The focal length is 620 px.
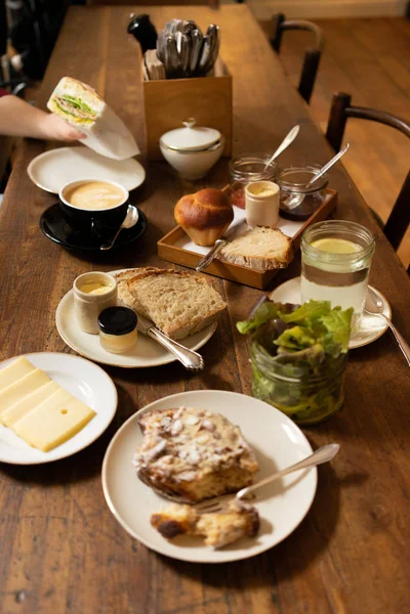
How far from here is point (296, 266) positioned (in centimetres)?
126

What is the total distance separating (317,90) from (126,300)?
3.86 metres

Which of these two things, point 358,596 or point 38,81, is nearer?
point 358,596

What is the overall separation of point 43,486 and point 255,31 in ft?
7.76

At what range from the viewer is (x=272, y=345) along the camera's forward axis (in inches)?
34.4

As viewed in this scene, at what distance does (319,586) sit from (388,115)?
1365 mm

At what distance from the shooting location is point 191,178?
1.61 metres

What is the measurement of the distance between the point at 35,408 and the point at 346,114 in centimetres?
140

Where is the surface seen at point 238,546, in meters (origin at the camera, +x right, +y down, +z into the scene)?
(0.04, 0.28, 0.72)

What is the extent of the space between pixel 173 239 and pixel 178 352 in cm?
39

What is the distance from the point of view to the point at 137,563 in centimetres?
72

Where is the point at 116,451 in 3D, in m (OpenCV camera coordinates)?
(-0.12, 0.19, 0.82)

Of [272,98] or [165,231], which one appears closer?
[165,231]

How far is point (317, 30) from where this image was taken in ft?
7.84

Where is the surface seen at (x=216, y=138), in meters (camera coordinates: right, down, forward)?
(0.03, -0.42, 1.55)

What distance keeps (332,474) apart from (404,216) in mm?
963

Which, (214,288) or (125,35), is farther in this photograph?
(125,35)

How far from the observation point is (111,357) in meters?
1.01

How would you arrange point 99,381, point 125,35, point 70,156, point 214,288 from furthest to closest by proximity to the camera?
point 125,35, point 70,156, point 214,288, point 99,381

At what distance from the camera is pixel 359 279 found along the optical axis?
103 centimetres

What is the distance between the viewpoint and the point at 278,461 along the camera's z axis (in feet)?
2.70

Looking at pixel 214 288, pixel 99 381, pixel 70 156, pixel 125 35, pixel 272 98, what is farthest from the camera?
pixel 125 35

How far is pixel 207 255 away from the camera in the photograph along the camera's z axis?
1.23 meters
